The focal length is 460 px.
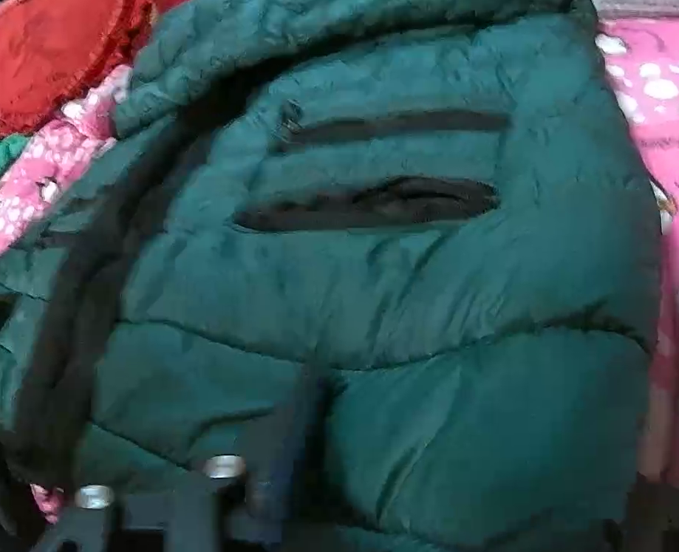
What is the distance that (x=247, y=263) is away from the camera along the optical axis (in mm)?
165

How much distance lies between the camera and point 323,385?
120 mm

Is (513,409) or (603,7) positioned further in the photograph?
(603,7)

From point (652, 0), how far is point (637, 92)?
12.8 cm

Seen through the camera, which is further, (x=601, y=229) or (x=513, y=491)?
(x=601, y=229)

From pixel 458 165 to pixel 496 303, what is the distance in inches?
2.41

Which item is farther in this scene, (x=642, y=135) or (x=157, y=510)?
(x=642, y=135)

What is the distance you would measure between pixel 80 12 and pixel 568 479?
0.89m

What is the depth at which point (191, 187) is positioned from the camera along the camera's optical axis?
8.55 inches

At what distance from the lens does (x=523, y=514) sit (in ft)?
0.24

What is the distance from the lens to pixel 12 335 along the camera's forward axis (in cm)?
23.9

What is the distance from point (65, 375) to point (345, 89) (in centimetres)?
19.5

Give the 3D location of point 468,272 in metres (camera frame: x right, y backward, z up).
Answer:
(0.034, -0.116, 0.001)

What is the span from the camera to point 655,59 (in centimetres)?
17.8

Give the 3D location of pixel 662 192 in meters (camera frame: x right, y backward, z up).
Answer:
(0.110, -0.127, 0.029)

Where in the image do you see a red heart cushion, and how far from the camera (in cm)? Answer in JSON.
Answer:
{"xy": [53, 42], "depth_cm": 61.0}

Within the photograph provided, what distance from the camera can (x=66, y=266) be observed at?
22.4 cm

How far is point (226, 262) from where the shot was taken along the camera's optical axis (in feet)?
0.56
